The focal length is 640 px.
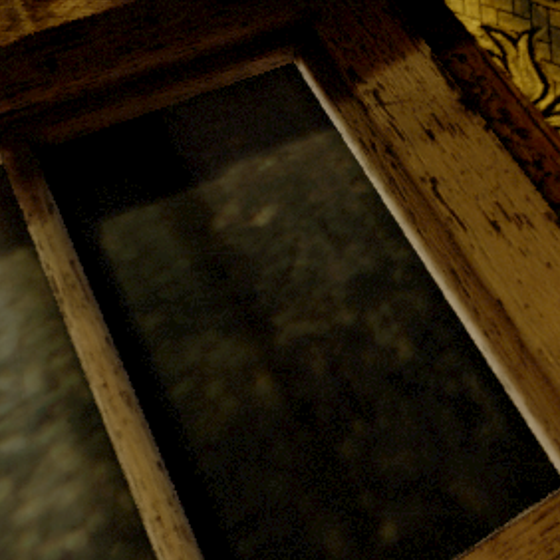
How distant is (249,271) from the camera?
2.60 feet

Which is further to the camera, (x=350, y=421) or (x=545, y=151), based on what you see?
(x=545, y=151)

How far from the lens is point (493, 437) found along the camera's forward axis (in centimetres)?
71

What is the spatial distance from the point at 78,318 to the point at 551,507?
21.3 inches

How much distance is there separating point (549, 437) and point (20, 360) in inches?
23.3

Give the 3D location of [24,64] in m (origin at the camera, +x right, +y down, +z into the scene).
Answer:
(-0.31, -0.27, 0.83)

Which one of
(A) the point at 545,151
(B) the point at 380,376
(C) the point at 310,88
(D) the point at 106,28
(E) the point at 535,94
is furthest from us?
(C) the point at 310,88

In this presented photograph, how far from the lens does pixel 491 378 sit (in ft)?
2.41

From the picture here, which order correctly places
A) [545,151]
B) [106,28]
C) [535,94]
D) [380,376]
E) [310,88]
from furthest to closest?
[310,88]
[106,28]
[545,151]
[380,376]
[535,94]

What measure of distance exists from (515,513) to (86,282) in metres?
0.54

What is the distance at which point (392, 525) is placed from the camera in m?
0.68

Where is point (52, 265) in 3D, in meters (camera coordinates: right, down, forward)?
(-0.25, -0.02, 0.76)

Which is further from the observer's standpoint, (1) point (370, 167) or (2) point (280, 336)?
(1) point (370, 167)

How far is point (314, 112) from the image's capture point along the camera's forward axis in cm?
89

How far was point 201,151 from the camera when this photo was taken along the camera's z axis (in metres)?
0.86

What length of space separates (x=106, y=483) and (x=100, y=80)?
0.49 m

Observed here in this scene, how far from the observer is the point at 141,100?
2.83 ft

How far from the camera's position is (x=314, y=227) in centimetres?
82

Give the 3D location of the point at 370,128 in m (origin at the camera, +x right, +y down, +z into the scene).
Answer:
(0.13, -0.20, 0.83)

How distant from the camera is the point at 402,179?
2.62 ft

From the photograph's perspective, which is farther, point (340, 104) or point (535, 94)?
point (340, 104)

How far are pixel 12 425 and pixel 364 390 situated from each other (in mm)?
379

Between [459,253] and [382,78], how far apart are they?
0.26 meters
